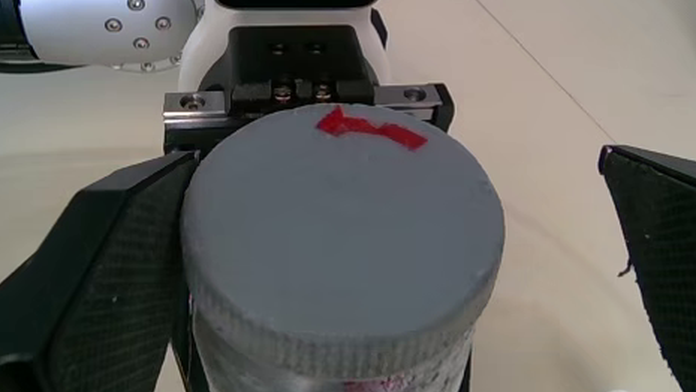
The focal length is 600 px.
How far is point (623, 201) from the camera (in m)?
0.10
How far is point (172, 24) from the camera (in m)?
0.20
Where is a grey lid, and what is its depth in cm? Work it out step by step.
Location: (343, 255)
Opposite edges: (183, 241), (502, 241)
Span in pixels = 502 − 183 = 319 px
True span ≈ 4.3 cm
Depth = focal length × true span / span in pixels = 600 × 4.3 / 319 = 8.1 cm
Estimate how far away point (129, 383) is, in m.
0.07
